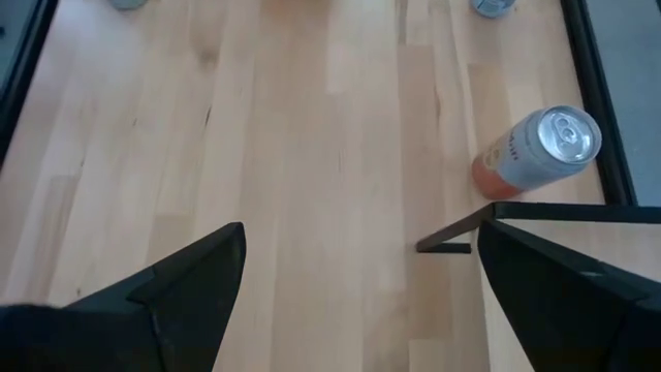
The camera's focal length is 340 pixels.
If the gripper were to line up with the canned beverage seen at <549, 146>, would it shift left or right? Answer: right
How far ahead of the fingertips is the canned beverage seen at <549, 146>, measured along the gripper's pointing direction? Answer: about 18.1 cm
